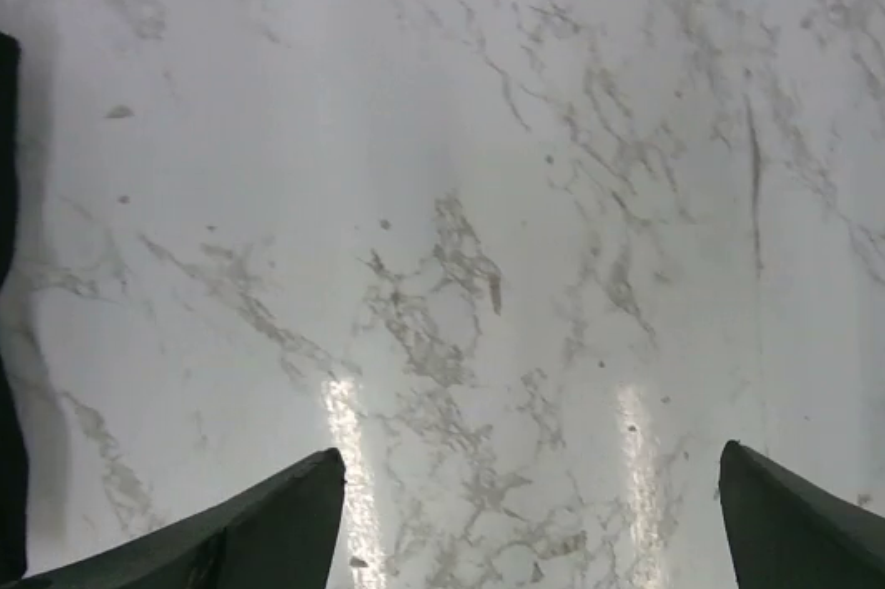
Fingertips to the black fabric at (12, 460), what's the distance (centimeters)?
27.6 centimetres
